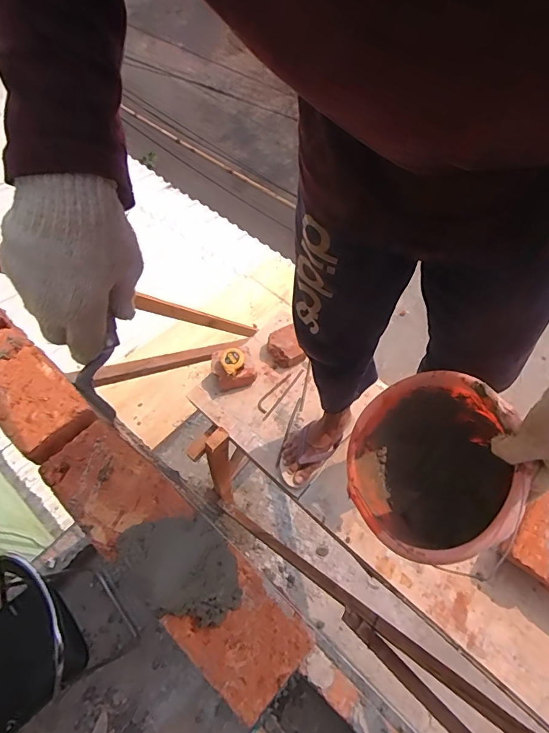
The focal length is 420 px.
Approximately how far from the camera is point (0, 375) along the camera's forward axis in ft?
2.00

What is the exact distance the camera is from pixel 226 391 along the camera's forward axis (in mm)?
1178

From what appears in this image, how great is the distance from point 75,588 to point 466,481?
193.1 centimetres

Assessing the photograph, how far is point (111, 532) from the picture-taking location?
51.2cm

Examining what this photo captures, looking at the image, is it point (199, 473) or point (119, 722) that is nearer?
point (119, 722)

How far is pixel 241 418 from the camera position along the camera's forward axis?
44.90 inches

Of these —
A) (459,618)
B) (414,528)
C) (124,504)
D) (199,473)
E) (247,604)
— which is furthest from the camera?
(199,473)

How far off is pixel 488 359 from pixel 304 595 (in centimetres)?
173.6

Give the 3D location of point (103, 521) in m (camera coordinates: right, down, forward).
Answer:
(-0.204, 0.185, 0.515)

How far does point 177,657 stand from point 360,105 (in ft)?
7.18

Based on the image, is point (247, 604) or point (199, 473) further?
point (199, 473)

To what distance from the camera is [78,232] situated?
288 millimetres

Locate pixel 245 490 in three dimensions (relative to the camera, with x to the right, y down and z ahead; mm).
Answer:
(-150, 646, 2223)

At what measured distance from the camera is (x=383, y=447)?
2.140ft

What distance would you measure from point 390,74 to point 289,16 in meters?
0.06

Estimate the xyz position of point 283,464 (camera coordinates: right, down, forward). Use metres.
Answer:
(0.024, 0.246, 1.067)

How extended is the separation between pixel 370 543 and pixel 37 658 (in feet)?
4.42

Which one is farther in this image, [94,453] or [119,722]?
[119,722]

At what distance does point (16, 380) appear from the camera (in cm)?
60.5

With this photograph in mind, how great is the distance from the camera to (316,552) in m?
2.07

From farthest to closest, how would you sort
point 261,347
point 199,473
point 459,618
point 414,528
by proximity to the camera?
point 199,473 → point 261,347 → point 459,618 → point 414,528

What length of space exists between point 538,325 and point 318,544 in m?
1.77

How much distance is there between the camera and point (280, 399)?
116.8 centimetres
